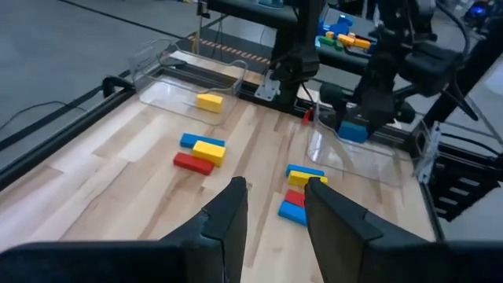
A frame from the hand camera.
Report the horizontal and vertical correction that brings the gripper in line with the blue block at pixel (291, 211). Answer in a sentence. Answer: The sideways and vertical offset from the gripper's axis to the blue block at pixel (291, 211) is 2.2 inches right and 8.2 inches down.
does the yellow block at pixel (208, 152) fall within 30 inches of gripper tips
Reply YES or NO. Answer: YES
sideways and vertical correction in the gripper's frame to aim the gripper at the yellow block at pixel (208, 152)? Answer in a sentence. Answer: The in-plane displacement from the gripper axis to the yellow block at pixel (208, 152) amounts to 3.9 inches left and 5.1 inches down.
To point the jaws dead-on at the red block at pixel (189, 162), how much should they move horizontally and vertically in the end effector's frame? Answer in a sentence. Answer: The in-plane displacement from the gripper axis to the red block at pixel (189, 162) amounts to 5.3 inches left and 5.7 inches down.
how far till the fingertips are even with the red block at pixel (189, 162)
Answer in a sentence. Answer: Moving straight along its axis, the tool tip reaches the level of the red block at pixel (189, 162) after 13.9 inches.
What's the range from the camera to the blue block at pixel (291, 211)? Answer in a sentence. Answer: From where the picture was taken, the blue block at pixel (291, 211) is about 17.6 inches away.
